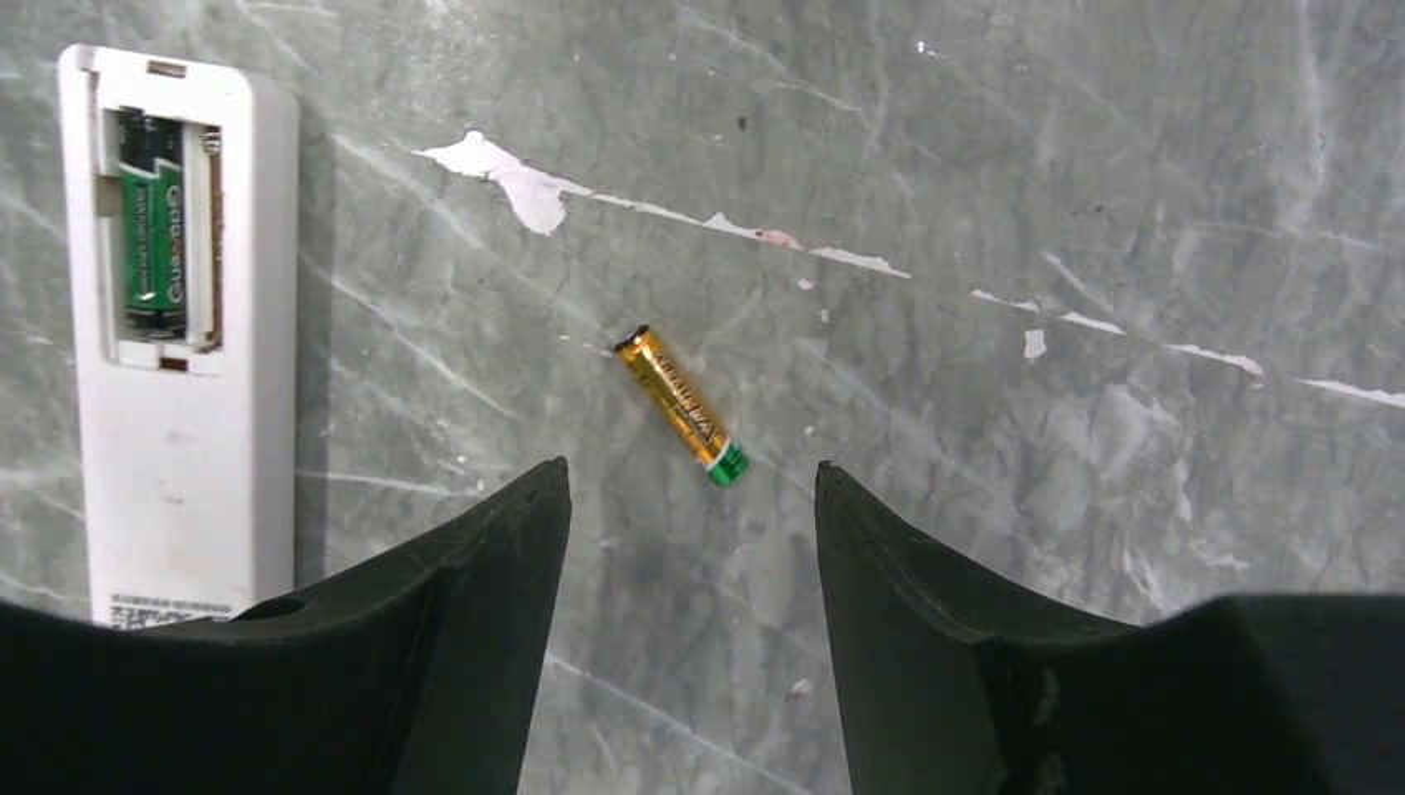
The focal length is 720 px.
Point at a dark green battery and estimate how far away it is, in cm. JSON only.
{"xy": [148, 136], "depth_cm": 13.9}
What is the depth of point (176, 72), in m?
0.136
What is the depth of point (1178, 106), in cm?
16.8
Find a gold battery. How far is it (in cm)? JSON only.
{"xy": [651, 363], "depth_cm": 16.6}
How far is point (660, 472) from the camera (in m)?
0.182
